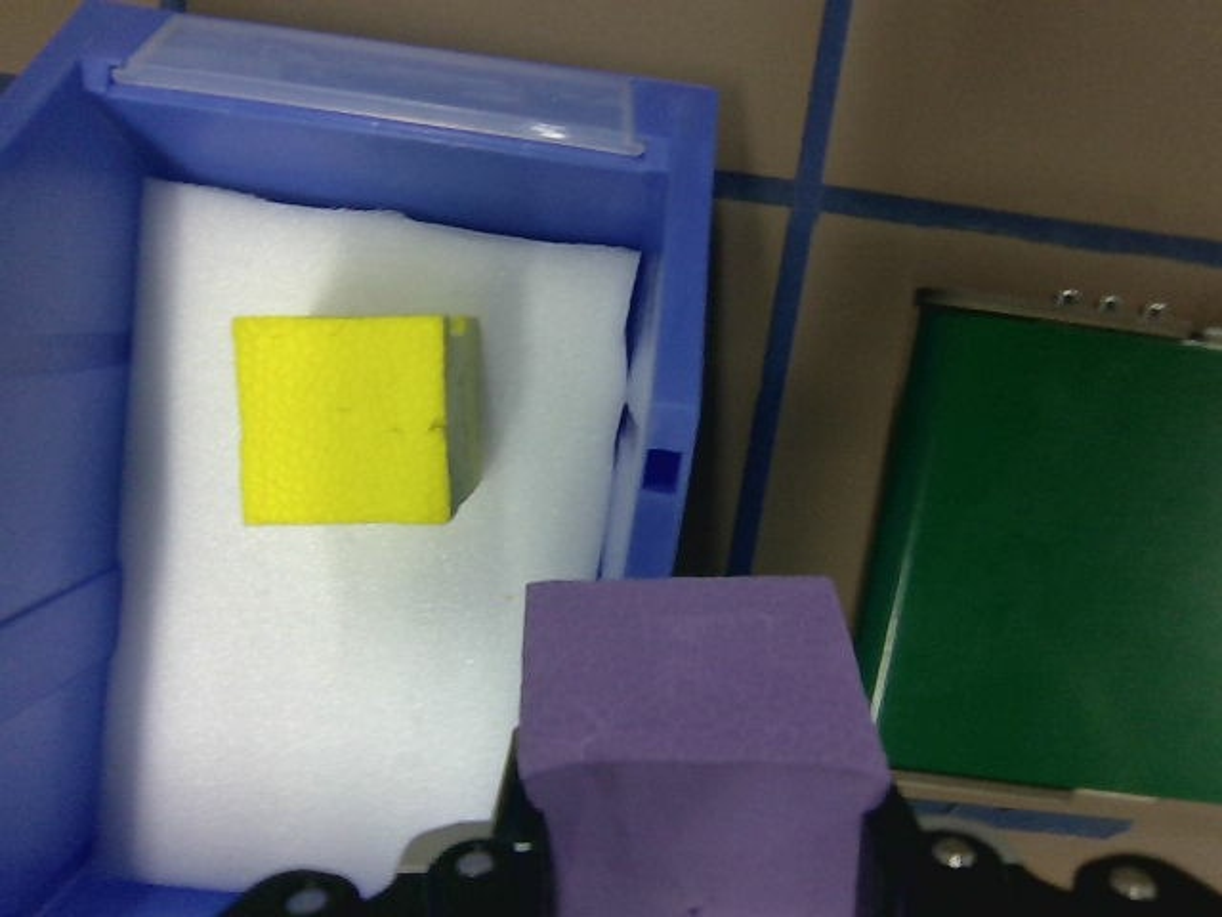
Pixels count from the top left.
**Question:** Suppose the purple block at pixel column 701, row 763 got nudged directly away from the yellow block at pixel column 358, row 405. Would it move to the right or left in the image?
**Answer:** Right.

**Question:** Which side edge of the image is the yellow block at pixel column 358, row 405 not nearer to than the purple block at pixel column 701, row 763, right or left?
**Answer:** Right.

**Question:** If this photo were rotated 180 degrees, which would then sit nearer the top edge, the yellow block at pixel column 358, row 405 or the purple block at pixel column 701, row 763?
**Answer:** The purple block.

